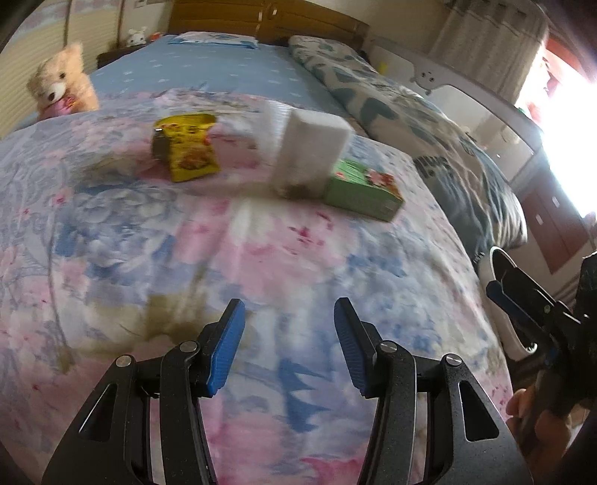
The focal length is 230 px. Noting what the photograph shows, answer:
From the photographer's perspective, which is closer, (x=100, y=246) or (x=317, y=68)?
(x=100, y=246)

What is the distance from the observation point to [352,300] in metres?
0.17

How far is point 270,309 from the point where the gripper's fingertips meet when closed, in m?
0.02

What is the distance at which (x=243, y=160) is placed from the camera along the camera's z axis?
0.753 feet

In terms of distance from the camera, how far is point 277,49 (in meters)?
1.33

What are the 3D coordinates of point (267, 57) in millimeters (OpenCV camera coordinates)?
(-118, -1125, 1040)

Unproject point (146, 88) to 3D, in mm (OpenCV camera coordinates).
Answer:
(-420, -469, 471)

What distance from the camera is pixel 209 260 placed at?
6.02 inches

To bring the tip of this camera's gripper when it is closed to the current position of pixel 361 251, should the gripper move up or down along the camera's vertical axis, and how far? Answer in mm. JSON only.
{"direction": "up", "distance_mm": 29}

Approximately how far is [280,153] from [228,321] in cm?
13.9

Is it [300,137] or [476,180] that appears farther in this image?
[476,180]

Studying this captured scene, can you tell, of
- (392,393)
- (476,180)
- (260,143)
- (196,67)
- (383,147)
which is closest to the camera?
(392,393)

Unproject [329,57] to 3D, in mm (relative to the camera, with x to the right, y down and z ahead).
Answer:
(281, -1259, 1148)

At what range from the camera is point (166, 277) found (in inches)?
5.37

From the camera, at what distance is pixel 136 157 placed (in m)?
0.19

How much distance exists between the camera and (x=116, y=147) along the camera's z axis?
19.4 centimetres

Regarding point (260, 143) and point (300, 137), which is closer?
point (300, 137)

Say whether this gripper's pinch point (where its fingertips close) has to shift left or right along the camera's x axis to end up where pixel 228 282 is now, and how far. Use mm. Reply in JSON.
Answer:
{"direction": "left", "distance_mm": 39}

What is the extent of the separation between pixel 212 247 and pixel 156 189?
0.08 m

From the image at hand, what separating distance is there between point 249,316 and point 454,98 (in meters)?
1.42

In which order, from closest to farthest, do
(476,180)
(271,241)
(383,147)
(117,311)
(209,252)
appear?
1. (117,311)
2. (209,252)
3. (271,241)
4. (383,147)
5. (476,180)

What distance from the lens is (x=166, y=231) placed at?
0.16 metres

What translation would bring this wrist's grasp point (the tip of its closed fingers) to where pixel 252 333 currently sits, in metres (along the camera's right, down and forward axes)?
(-0.021, 0.019, 0.002)

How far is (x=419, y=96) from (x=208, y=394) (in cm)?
131.1

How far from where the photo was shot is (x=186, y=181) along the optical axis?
0.19 m

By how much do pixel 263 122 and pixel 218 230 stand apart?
128mm
